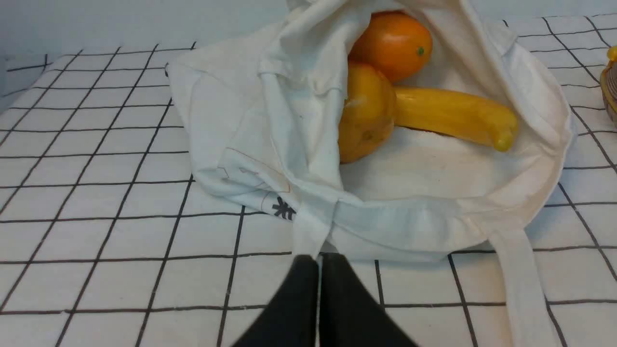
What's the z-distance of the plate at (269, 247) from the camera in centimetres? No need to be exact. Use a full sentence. There isn't a plate in this view.
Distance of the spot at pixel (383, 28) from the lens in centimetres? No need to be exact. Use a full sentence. From where the picture was taken, the spot at pixel (383, 28) is about 33 centimeters away.
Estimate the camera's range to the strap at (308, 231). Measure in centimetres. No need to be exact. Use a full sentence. From where the picture was taken, the strap at (308, 231) is about 29 centimeters away.
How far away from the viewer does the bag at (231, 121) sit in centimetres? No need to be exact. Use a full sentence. The distance between the lens and the bag at (231, 121) is 32 centimeters.
